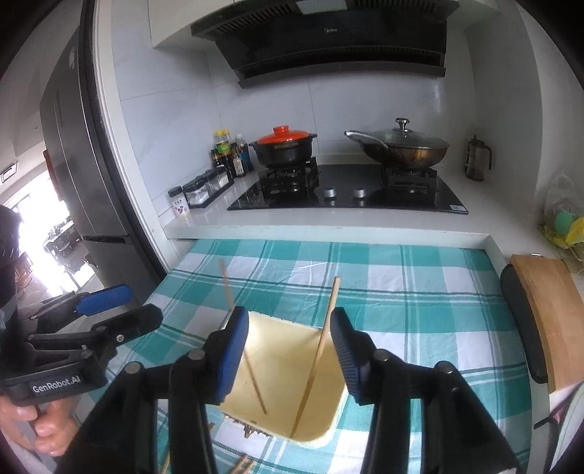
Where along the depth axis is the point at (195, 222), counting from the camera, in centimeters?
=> 70.9 centimeters.
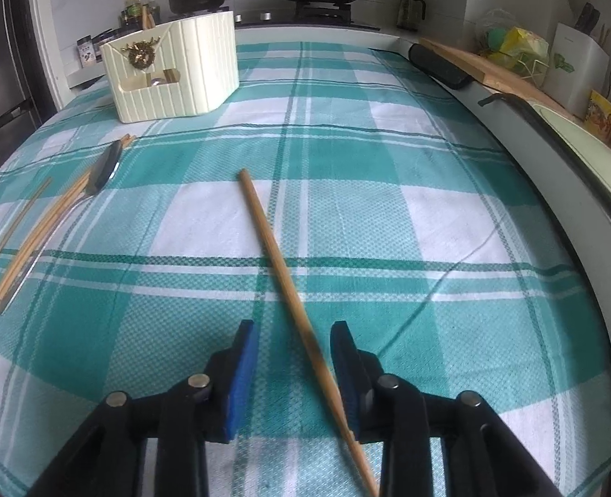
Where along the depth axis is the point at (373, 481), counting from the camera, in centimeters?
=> 8.7 centimeters.
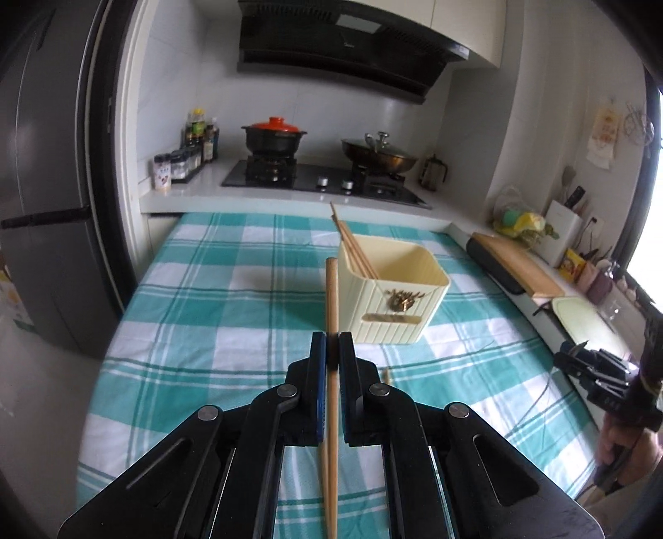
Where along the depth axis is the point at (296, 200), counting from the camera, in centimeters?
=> 70.9 centimeters.
